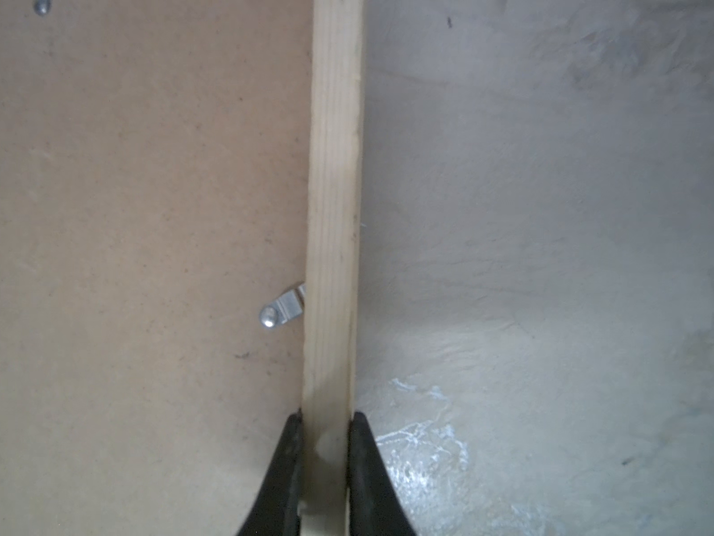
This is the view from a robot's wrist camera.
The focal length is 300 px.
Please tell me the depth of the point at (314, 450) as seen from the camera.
That's 3.2 in.
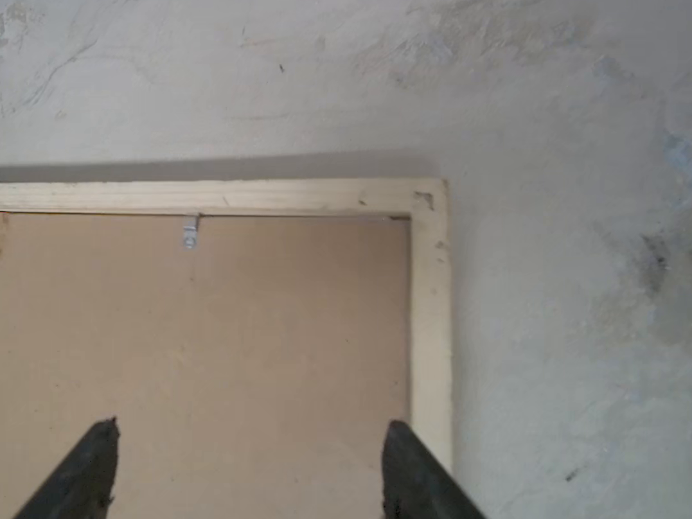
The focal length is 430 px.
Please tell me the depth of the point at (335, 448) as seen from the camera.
That's 7.9 in.
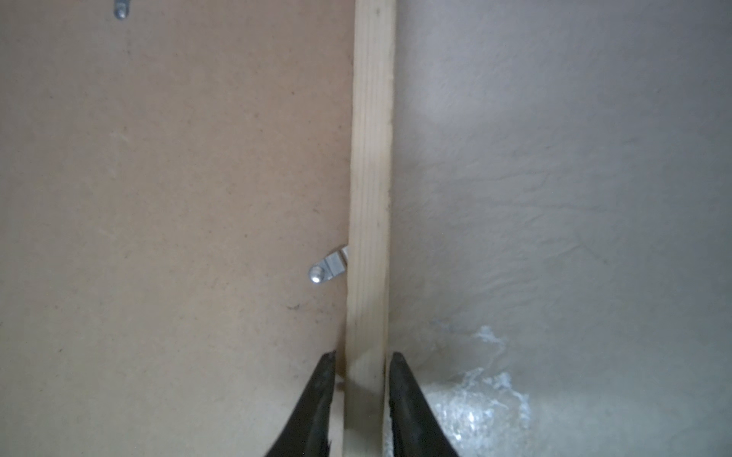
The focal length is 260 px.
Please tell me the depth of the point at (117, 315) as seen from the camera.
That's 5.0 in.
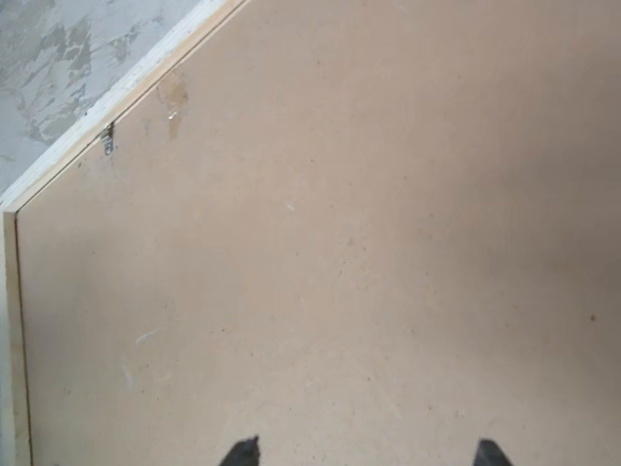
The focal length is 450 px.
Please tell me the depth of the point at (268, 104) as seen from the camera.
That's 9.7 in.
